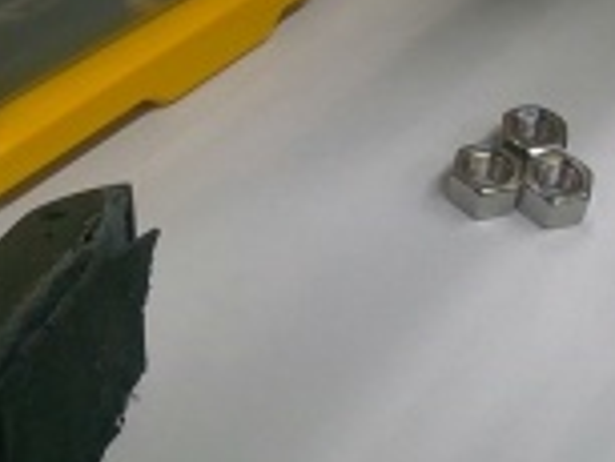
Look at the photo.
Distance from camera: which is greater, the point at column 207, row 335 or the point at column 532, row 86?
A) the point at column 532, row 86
B) the point at column 207, row 335

A)

If you stretched a string from the point at column 10, row 423 straight to the point at column 480, row 206, how long would it be?
A) 8.9 cm
B) 20.4 cm
C) 13.4 cm

B)

How far is the point at column 480, row 206 from me, looking through this camera?
A) 46.6 cm
B) 14.3 cm
C) 25.8 cm

C)

